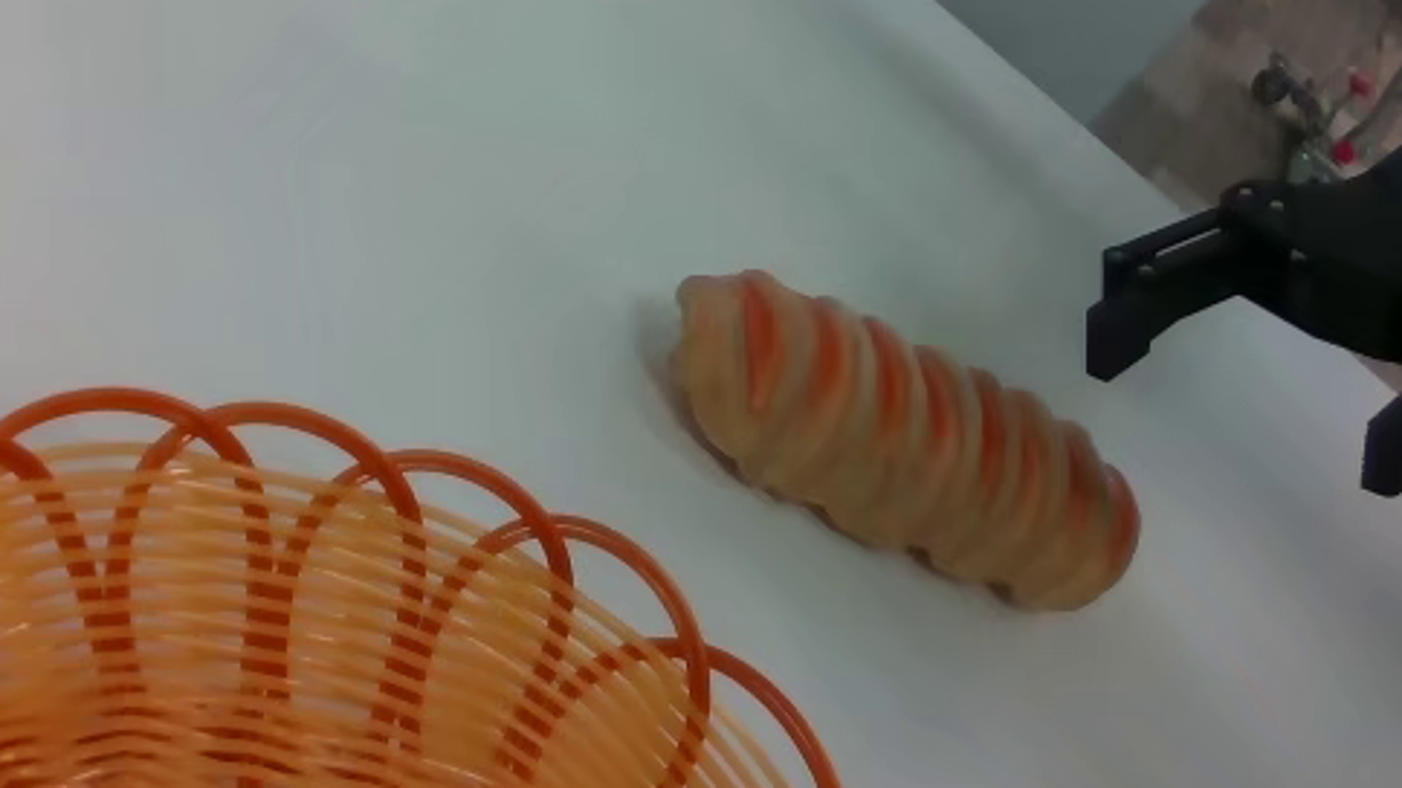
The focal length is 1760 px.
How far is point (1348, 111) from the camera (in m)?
2.83
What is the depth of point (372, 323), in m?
0.40
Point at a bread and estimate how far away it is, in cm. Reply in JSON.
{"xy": [908, 447], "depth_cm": 41.5}
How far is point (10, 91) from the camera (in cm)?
38.2
